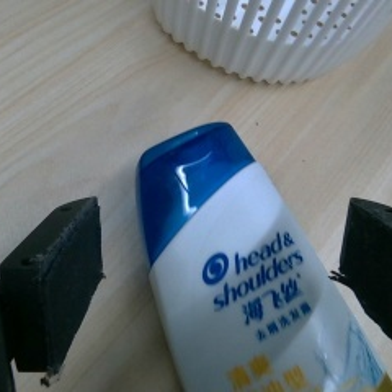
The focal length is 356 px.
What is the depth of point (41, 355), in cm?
6.7
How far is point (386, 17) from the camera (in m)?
0.146
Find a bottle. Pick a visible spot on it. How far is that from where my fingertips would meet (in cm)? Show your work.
Where the fingertips would meet: at (221, 219), depth ≈ 11.4 cm
Bottle: at (229, 270), depth ≈ 10.8 cm
Ahead = object depth - fingertip depth = 10.8 - 11.4 = -0.6 cm
Right of the fingertips ≈ 0.2 cm
Down from the fingertips ≈ 1.5 cm
Straight-line distance = √(ahead² + right² + down²) = √((-0.6)² + 0.2² + 1.5²) = 1.6 cm
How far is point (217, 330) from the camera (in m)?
0.105
